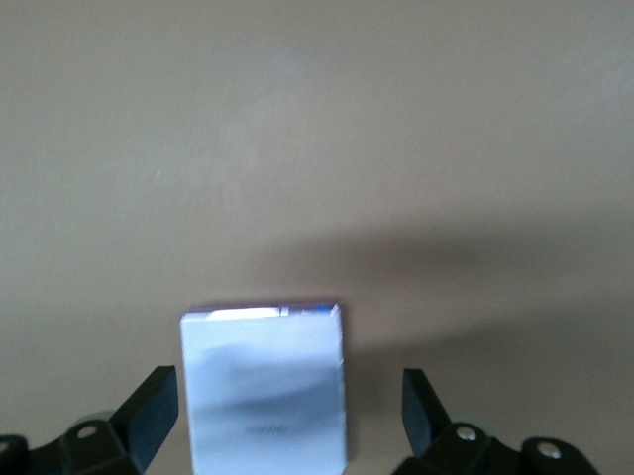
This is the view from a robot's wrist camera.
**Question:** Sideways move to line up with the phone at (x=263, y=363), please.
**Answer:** 16 millimetres to the left, more or less.

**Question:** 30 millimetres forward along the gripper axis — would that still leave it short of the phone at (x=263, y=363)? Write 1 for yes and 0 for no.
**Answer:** 0

